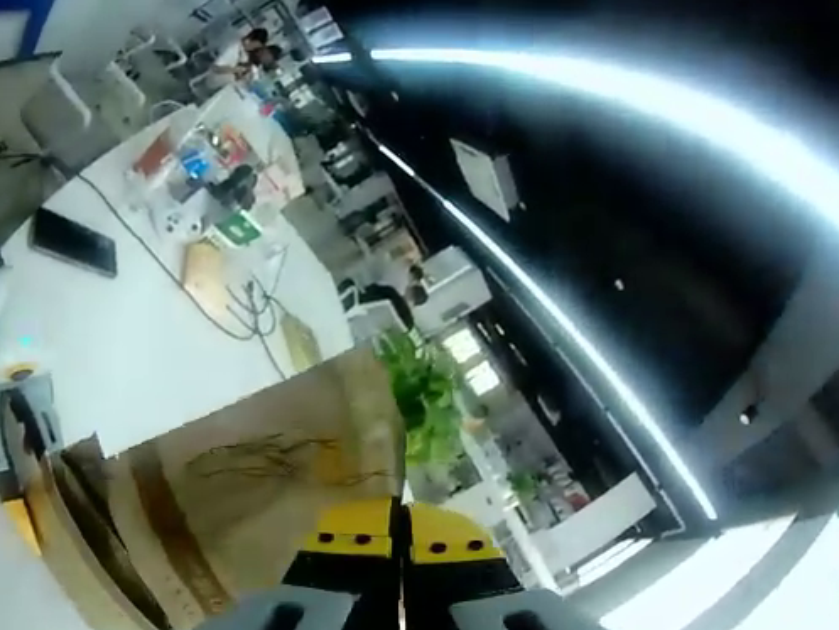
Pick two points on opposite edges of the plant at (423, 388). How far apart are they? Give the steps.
Real size: about 31.1 cm
Edge pixels: (411, 339), (443, 461)
Size in pixels = sqrt((443 - 411)^2 + (461 - 339)^2) = 126 px
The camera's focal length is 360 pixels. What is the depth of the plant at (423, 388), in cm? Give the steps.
Depth = focal length * real size / size in pixels = 360 * 31.1 / 126 = 88.9 cm
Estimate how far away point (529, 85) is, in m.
2.447
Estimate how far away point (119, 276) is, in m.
0.399
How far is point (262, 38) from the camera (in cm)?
234.4
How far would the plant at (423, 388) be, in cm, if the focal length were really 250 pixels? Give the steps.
Depth = focal length * real size / size in pixels = 250 * 31.1 / 126 = 61.7 cm
